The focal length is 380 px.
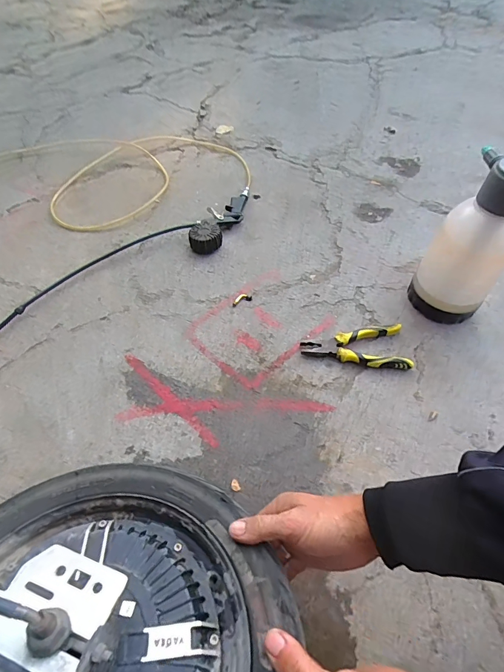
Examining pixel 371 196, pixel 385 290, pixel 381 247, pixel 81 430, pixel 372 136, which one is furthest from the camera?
pixel 372 136

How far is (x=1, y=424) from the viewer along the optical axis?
60.3 cm

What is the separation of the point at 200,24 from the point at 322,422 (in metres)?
2.037

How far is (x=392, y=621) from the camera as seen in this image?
45.6cm

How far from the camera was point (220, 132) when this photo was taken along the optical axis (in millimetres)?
1161

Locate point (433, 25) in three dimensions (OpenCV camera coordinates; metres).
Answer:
(0.855, -1.464, 1.774)

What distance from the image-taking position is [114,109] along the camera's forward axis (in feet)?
4.188

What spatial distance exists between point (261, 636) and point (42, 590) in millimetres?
173

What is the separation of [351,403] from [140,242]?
573mm

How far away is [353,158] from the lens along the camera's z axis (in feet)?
3.475

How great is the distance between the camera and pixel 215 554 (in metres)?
0.358

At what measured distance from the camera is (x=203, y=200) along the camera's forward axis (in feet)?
3.101

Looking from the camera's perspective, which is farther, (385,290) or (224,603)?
(385,290)

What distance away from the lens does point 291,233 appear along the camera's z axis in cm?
87.4

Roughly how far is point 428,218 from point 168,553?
2.899ft

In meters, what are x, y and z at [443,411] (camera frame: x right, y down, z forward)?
(0.312, 0.123, 0.612)

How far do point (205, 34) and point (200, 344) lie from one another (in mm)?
1732

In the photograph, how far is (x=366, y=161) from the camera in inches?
41.39

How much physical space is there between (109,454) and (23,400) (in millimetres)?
186

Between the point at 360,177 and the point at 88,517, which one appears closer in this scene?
the point at 88,517

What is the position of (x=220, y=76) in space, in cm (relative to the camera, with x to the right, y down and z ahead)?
(-11.8, -96.6, 140.1)

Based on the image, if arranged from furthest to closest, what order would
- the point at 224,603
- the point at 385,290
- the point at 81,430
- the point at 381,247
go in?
the point at 381,247 > the point at 385,290 > the point at 81,430 > the point at 224,603
